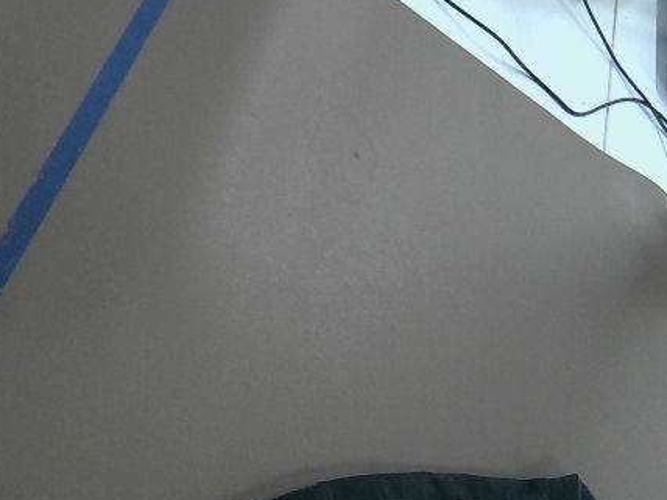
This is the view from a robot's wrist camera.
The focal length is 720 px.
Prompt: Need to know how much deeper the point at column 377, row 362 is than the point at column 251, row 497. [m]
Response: approximately 0.053 m

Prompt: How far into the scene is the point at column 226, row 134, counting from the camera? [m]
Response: approximately 0.326 m

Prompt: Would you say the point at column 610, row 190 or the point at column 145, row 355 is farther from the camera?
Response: the point at column 610, row 190

